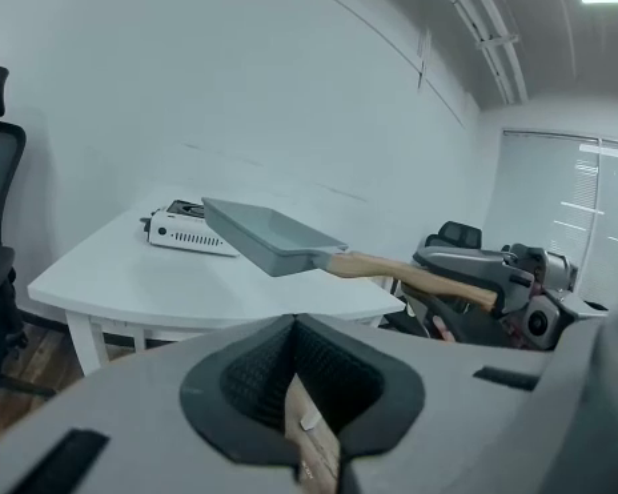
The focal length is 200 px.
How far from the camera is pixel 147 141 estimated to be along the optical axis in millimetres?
581

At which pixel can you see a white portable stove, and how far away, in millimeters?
(187, 231), 495 millimeters

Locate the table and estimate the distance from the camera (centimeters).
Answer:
(169, 284), 37.0 centimeters

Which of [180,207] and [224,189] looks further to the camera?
[224,189]

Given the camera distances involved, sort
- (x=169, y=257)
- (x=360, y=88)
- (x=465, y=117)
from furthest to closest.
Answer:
(x=465, y=117) → (x=360, y=88) → (x=169, y=257)

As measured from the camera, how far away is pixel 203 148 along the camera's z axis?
69.9cm

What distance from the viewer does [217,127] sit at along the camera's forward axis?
27.22 inches

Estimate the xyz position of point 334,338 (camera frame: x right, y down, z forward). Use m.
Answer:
(0.012, 0.041, 0.087)

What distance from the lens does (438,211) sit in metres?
1.718

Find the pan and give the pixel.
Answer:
(264, 235)

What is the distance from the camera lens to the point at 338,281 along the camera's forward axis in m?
0.691

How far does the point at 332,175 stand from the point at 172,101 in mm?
841

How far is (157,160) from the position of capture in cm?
63.0

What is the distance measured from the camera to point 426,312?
0.180m

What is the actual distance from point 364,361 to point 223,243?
0.561m

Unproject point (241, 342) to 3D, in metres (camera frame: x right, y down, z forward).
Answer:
(-0.028, 0.041, 0.080)

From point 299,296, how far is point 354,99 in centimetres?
107.0

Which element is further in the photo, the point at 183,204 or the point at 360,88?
the point at 360,88

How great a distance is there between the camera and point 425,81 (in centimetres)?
114.2

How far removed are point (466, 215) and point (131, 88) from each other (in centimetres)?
311.0
